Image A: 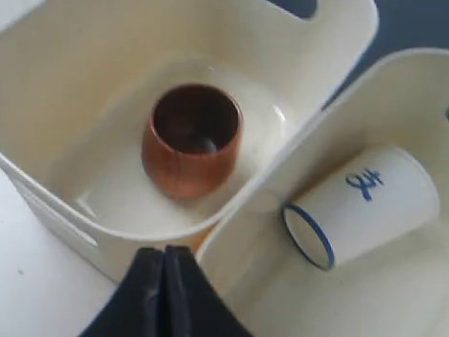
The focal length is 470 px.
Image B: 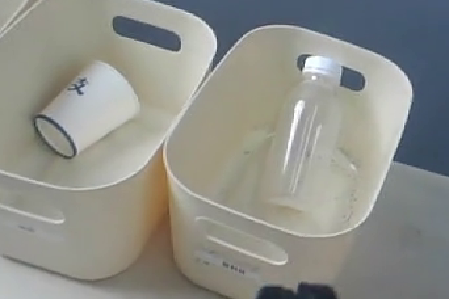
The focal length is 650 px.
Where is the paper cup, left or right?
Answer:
Left.
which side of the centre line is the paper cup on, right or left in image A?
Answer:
Right.
